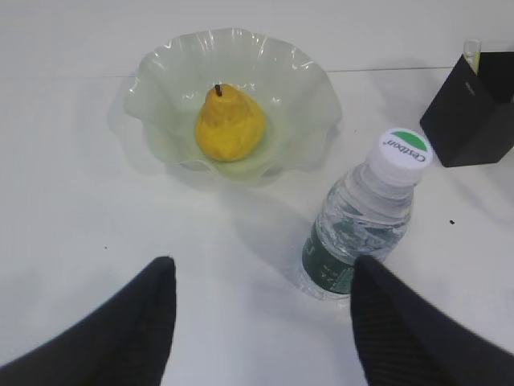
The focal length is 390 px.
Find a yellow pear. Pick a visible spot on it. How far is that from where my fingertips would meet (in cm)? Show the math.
Where the fingertips would meet: pixel (266, 296), depth ≈ 12.0 cm
Yellow pear: pixel (229, 125), depth ≈ 37.4 cm
Ahead = object depth - fingertip depth = 37.4 - 12.0 = 25.4 cm
Right of the fingertips ≈ -2.9 cm
Down from the fingertips ≈ -8.6 cm
Distance = √(ahead² + right² + down²) = √(25.4² + (-2.9)² + (-8.6)²) = 27.0 cm
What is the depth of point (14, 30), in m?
0.511
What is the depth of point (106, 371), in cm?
7.0
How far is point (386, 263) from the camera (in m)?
0.375
